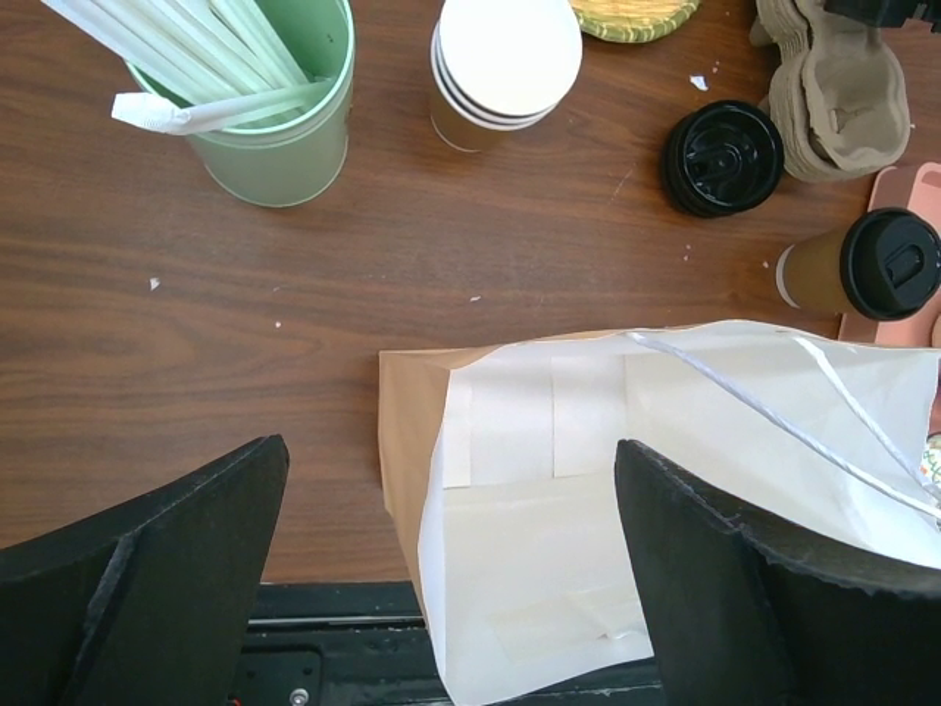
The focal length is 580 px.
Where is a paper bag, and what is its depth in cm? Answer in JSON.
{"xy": [459, 464], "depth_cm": 46.0}
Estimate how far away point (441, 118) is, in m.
0.405
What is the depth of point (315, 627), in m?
0.438
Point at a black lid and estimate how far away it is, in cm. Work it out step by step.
Position in the image: (890, 264)
Endpoints: (891, 209), (891, 319)
Size in the image = 319 - 209 = 110 px
True size ~ 8.6 cm
Distance = focal length * true size / size in the image = 580 * 8.6 / 110 = 45.3 cm
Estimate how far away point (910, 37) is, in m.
0.554
